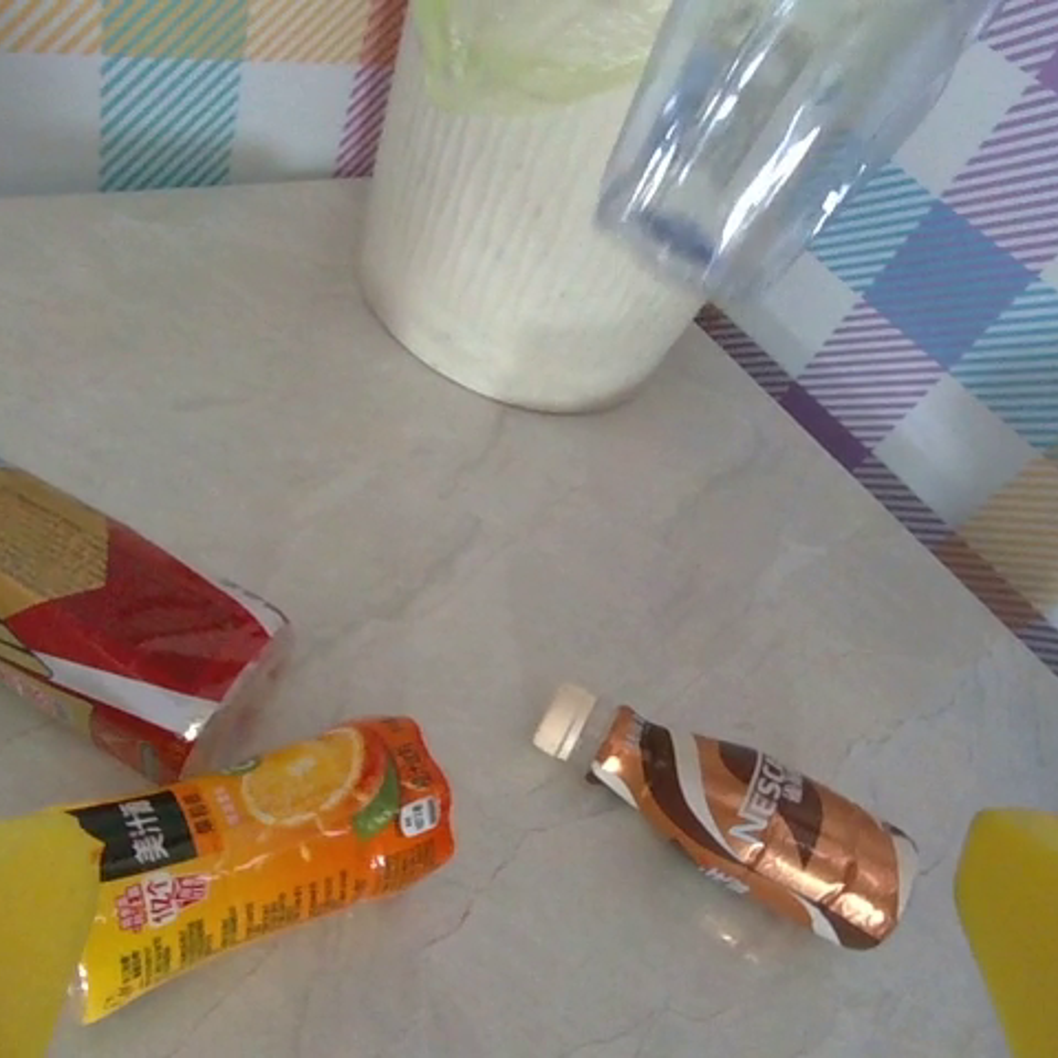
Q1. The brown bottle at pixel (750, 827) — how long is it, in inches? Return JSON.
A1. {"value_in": 6.4}

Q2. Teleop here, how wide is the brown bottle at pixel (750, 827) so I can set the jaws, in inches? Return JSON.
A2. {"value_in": 2.1}

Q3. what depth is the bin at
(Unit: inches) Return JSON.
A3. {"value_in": 17.9}

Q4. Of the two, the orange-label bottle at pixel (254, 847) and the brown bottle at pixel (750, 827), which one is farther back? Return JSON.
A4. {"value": "brown bottle"}

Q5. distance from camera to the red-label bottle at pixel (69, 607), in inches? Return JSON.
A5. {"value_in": 11.3}

